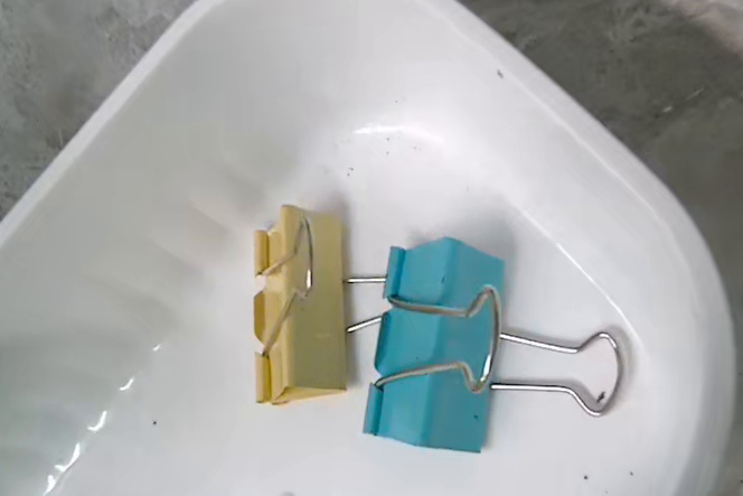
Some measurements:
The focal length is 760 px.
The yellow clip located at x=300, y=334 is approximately 2.5 cm in width.
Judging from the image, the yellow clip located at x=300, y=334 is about 5.2 cm long.
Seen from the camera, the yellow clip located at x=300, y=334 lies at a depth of 21.4 cm.
